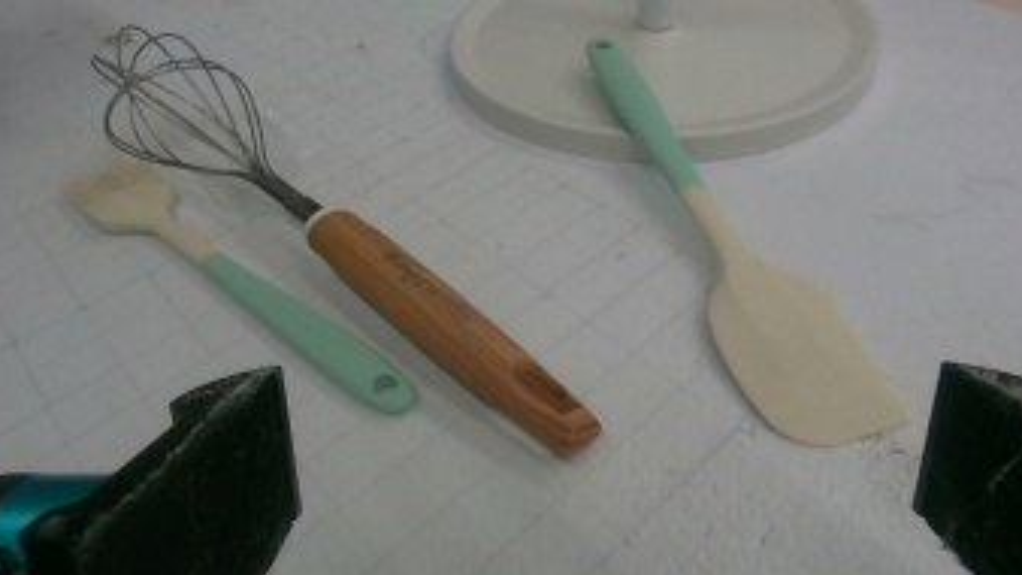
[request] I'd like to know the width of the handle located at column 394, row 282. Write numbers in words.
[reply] Nineteen millimetres.
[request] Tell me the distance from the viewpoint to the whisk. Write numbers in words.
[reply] Three hundred twenty-two millimetres.
